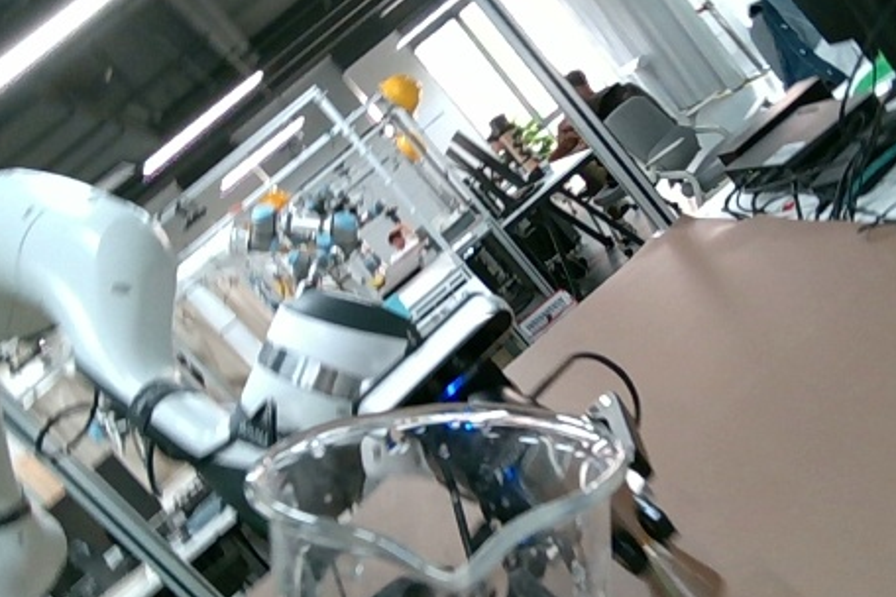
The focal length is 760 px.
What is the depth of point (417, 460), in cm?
12.4
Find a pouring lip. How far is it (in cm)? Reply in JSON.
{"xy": [340, 537], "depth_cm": 10.1}
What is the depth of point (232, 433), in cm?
49.8
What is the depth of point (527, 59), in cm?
142.9
